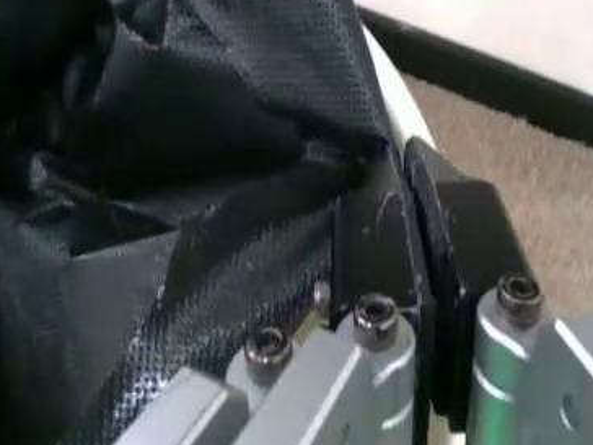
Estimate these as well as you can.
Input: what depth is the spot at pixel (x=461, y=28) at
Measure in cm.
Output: 53.9 centimetres.
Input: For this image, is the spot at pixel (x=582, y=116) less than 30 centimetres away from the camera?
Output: No.
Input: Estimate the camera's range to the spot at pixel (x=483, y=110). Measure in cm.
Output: 58.9 centimetres.
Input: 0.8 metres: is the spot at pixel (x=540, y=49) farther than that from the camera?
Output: No.
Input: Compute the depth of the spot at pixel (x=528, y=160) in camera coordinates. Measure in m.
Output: 0.560 metres.
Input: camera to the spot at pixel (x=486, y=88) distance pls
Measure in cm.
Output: 57.5 centimetres.
